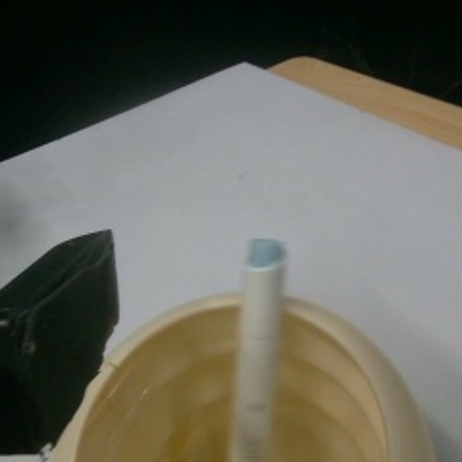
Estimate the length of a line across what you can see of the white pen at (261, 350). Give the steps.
True size ≈ 1.1 cm
Endpoints: (240, 349), (278, 352)
Apparent size = sqrt((278 - 240)^2 + (352 - 349)^2) = 38 px
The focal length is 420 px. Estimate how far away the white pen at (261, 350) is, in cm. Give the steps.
Distance from the camera = focal length * true size / apparent size = 420 * 1.1 / 38 = 12.2 cm
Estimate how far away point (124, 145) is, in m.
0.424
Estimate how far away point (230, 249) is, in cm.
29.4
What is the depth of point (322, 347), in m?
0.133
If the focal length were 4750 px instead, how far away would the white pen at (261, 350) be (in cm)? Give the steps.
Distance from the camera = focal length * true size / apparent size = 4750 * 1.1 / 38 = 137.5 cm
